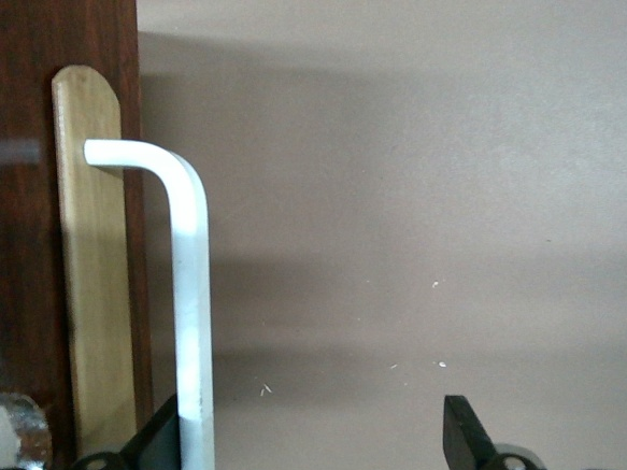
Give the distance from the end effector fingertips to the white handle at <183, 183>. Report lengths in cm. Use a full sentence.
Measured at the fingertips, my distance to the white handle at <183, 183> is 10.2 centimeters.
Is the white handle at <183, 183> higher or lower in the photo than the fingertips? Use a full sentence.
The white handle at <183, 183> is higher in the photo.
